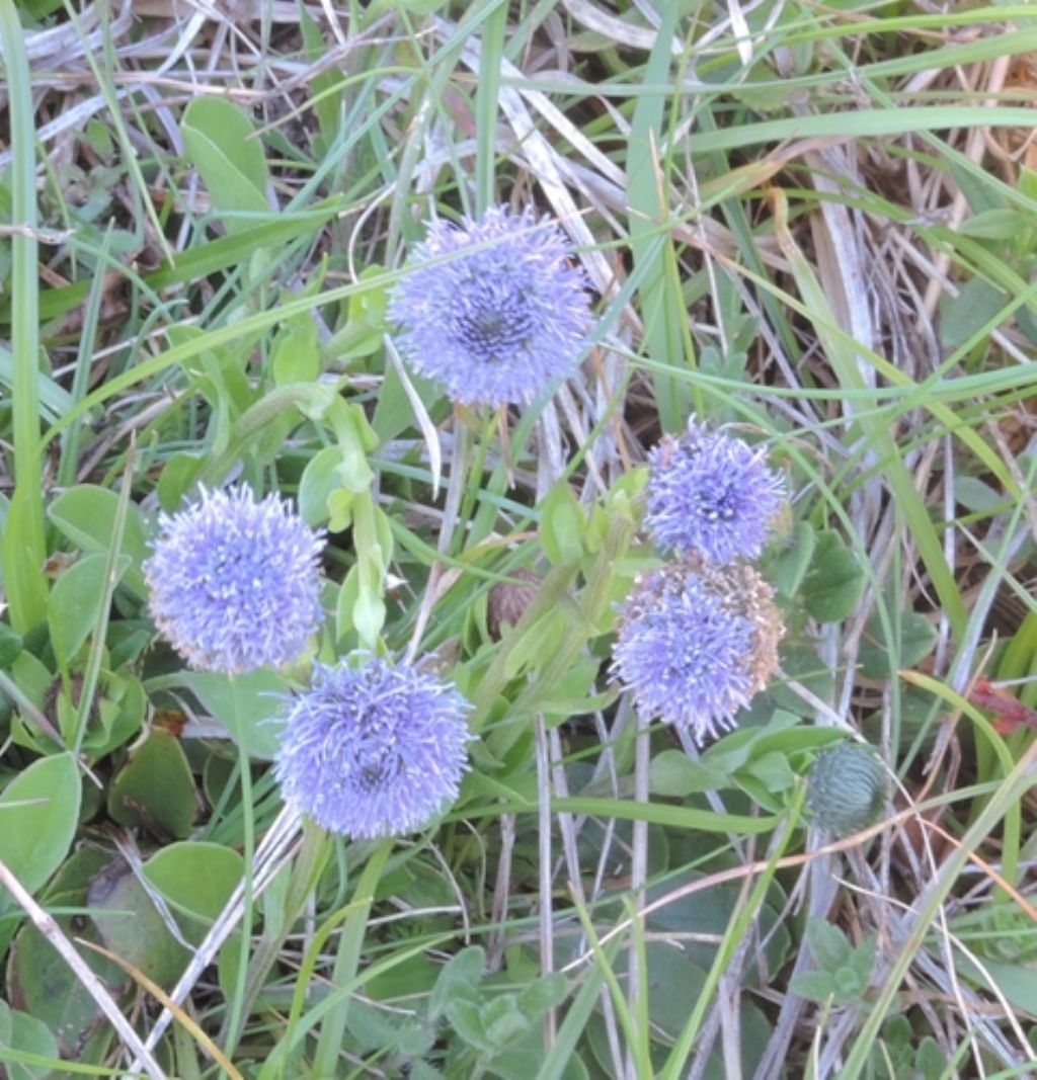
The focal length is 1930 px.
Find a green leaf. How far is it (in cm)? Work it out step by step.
Location: (62, 982)
Edge pixels: (66, 863), (77, 1060)
Apparent size = sqrt((77 - 66)**2 + (1060 - 863)**2) = 197 px
Physical size ~ 2.0 cm
Distance = focal length * physical size / apparent size = 1930 * 2.0 / 197 = 19.6 cm
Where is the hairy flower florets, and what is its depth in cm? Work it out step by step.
Location: (492, 307)
Edge pixels: (400, 350), (575, 268)
Apparent size = sqrt((575 - 400)**2 + (350 - 268)**2) = 193 px
Physical size ~ 1.8 cm
Distance = focal length * physical size / apparent size = 1930 * 1.8 / 193 = 18.0 cm
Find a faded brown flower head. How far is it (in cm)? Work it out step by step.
Location: (698, 642)
Edge pixels: (663, 720), (739, 562)
Apparent size = sqrt((739 - 663)**2 + (720 - 562)**2) = 175 px
Physical size ~ 1.7 cm
Distance = focal length * physical size / apparent size = 1930 * 1.7 / 175 = 18.7 cm
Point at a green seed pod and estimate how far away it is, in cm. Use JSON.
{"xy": [847, 790], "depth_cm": 19.7}
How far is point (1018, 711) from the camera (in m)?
0.223
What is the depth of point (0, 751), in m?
0.206
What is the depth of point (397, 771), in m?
0.177
